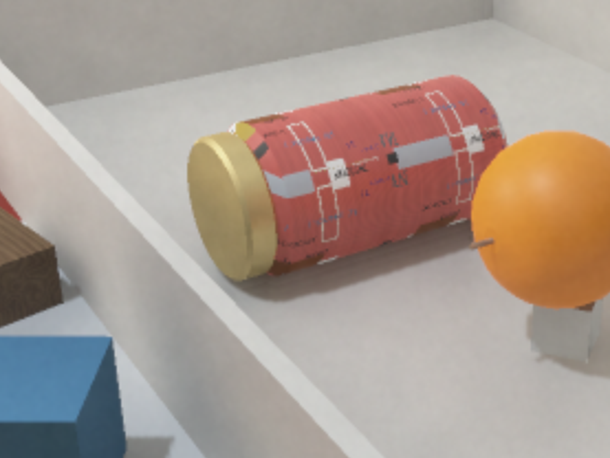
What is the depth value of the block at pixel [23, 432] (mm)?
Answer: 399mm
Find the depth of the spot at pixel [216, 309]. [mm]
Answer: 404mm
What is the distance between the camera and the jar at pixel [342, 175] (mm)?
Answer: 533mm
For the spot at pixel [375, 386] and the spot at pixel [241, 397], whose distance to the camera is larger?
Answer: The spot at pixel [375, 386]
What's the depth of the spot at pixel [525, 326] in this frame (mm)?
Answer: 517mm
